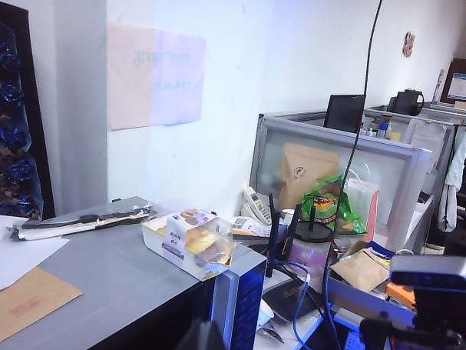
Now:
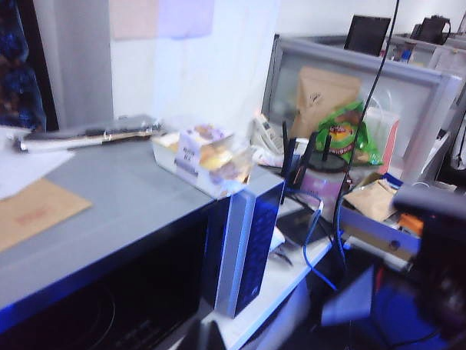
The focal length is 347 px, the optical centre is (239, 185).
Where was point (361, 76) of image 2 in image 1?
[339, 151]
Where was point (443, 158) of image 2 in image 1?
[430, 221]
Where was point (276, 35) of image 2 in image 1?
[261, 115]
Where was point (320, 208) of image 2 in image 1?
[307, 281]
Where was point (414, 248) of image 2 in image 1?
[402, 317]
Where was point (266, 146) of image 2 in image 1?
[255, 216]
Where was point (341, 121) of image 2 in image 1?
[324, 192]
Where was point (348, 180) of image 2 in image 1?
[336, 249]
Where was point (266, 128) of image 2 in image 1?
[255, 199]
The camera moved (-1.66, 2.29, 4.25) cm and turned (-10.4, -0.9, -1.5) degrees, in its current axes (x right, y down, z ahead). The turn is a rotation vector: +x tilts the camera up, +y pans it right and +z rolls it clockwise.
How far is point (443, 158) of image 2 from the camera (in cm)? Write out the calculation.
Match in image 1: (430, 221)
Lens distortion: small
Corrected for the turn = (430, 221) rotated by (10.4, 0.9, 1.5) degrees = (436, 163)
Disparity in x = 436 - 443 = -7 px, too small to triangulate
Depth: about 220.7 cm
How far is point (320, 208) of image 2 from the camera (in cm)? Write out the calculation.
Match in image 1: (307, 281)
Lens distortion: small
Corrected for the turn = (307, 281) rotated by (10.4, 0.9, 1.5) degrees = (309, 218)
Disparity in x = 309 - 320 = -11 px
Pixels from centre = 309 - 239 = 70 px
Depth = (focal length * move right - pixels from centre * move ahead) / disparity = (347 * (-1.66) - 70 * 4.25) / (-11) = (-576.02 - 297.5) / (-11) = -873.52 / (-11) = 79.4 cm
